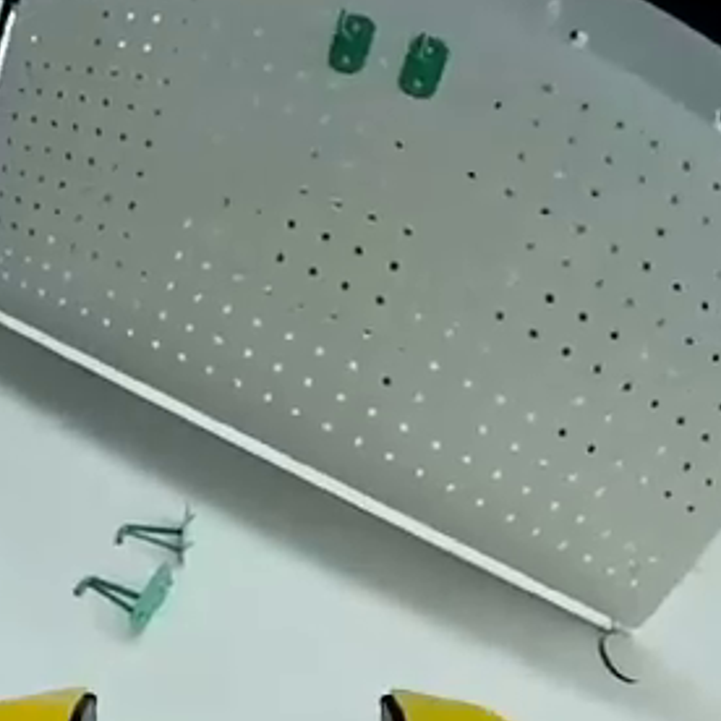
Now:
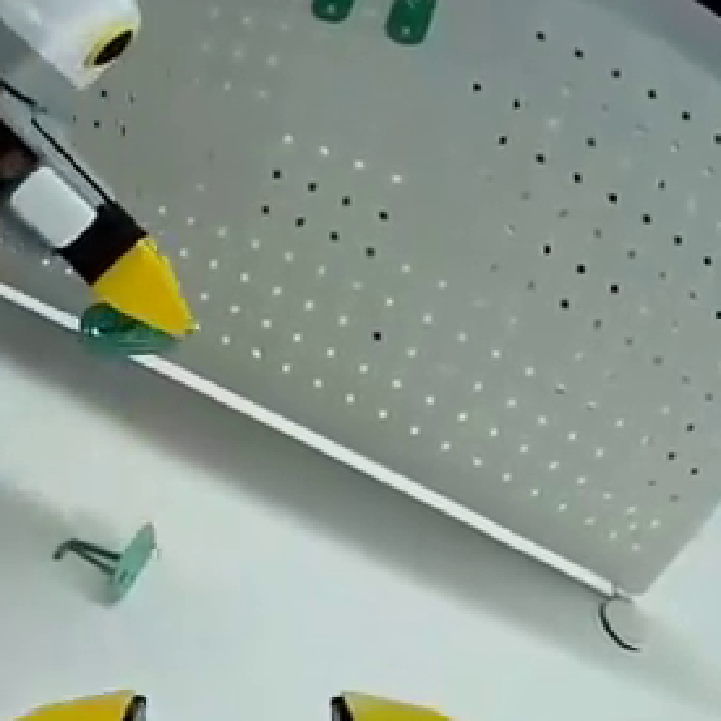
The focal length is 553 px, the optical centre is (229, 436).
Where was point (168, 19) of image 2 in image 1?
[184, 68]
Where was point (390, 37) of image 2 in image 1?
[402, 91]
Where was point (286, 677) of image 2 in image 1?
[297, 710]
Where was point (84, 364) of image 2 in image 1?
[101, 404]
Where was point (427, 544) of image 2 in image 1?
[431, 582]
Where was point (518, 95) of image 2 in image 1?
[523, 148]
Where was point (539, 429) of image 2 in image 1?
[541, 471]
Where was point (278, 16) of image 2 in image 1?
[294, 67]
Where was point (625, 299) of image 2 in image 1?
[624, 344]
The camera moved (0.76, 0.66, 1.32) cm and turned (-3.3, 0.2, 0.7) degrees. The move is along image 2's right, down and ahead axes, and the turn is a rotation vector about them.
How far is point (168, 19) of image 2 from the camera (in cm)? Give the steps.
Match in image 1: (184, 68)
Lens distortion: too large to triangulate
Depth by eye: about 30.8 cm
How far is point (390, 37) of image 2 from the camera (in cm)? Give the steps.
Match in image 1: (402, 91)
Lens distortion: too large to triangulate
Depth by eye: about 26.2 cm
